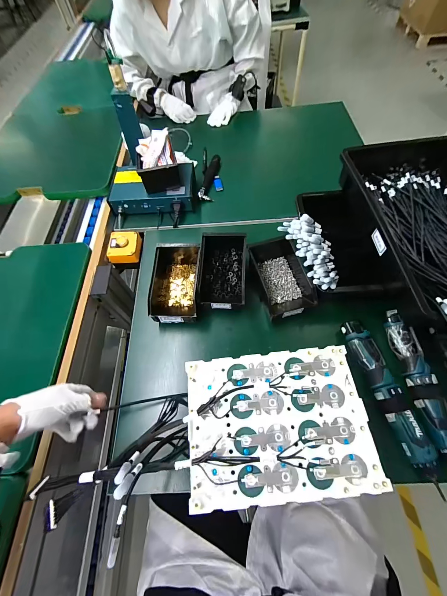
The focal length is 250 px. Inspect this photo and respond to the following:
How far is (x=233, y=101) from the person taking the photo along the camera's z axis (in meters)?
0.974

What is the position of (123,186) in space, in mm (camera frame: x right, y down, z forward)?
(-282, -317, 720)

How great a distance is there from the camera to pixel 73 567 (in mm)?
634

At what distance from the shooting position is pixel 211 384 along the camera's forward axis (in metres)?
0.368

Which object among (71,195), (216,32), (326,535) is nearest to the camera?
(326,535)

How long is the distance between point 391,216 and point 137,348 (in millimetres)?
627

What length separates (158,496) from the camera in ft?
1.724

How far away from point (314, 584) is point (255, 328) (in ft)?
1.341

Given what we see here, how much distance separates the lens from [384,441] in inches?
17.49

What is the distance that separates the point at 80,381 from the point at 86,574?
0.514 meters

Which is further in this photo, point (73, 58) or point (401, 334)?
point (73, 58)

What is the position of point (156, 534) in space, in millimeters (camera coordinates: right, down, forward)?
(-130, 458, 492)

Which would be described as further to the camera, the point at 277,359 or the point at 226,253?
the point at 226,253

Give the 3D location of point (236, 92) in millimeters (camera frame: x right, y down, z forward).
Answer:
(47, -762, 943)

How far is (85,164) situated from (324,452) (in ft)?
6.819

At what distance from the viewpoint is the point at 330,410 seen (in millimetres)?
342

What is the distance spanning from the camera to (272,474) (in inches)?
12.30

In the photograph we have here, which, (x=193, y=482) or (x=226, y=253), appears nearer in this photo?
(x=193, y=482)

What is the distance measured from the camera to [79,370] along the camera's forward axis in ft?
1.758

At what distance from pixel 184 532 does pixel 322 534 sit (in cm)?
24.9

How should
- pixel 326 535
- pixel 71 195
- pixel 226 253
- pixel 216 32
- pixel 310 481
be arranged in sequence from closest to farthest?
pixel 310 481
pixel 326 535
pixel 226 253
pixel 71 195
pixel 216 32

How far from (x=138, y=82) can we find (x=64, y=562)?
1501 mm

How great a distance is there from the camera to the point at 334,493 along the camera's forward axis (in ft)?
0.956
